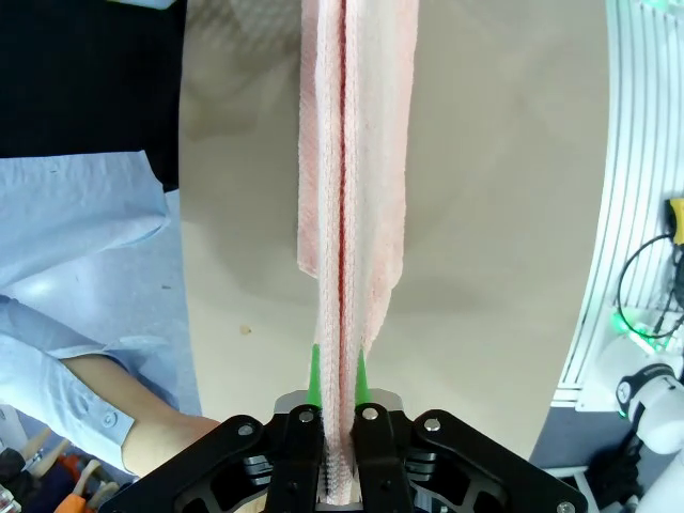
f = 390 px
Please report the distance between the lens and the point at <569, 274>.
Looks like 46.8 centimetres.
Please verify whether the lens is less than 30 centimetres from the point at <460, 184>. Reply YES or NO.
NO
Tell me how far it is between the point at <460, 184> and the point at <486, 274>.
About 12.4 centimetres, straight-line.
